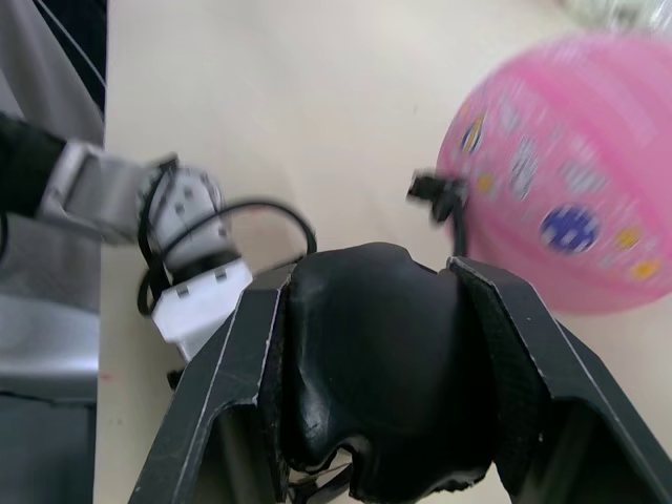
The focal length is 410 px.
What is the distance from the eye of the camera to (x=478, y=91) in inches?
10.61

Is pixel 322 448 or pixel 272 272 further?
pixel 272 272

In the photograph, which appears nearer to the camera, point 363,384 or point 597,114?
point 363,384

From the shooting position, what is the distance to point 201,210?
10.92 inches

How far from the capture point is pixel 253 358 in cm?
6.2

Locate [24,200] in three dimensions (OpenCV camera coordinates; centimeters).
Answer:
(-20.3, -2.9, 26.1)

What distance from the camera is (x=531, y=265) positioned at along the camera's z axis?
9.17 inches

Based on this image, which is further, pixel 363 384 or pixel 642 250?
pixel 642 250

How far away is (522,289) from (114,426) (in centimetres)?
30.3

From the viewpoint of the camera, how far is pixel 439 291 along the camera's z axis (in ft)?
0.261

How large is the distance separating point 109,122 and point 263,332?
50.3 cm

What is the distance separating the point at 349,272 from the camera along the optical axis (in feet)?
0.255

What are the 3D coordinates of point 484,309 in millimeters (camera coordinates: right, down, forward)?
(27, 12, 75)

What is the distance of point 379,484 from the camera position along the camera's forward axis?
64 millimetres

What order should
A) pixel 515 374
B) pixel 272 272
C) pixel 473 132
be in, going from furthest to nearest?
pixel 473 132 → pixel 272 272 → pixel 515 374

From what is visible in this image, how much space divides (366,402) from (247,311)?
25mm

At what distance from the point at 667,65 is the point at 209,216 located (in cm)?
27.7

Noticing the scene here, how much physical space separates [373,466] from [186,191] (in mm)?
254

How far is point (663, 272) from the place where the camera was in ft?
0.696

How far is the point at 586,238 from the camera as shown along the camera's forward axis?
0.208 metres

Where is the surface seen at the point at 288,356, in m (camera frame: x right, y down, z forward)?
(-0.008, 0.019, 0.071)

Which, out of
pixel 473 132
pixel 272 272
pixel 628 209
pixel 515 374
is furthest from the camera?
pixel 473 132

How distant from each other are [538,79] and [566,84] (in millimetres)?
17
